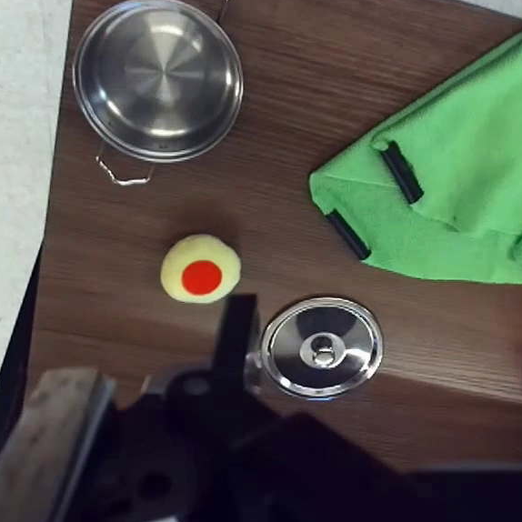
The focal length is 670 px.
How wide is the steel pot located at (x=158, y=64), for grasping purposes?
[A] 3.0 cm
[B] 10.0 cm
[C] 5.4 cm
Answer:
B
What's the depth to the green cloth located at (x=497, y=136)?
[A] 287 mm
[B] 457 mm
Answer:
B
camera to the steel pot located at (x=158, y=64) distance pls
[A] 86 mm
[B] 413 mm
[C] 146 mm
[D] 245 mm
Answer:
B
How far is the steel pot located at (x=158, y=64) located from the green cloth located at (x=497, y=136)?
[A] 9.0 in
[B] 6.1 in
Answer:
A
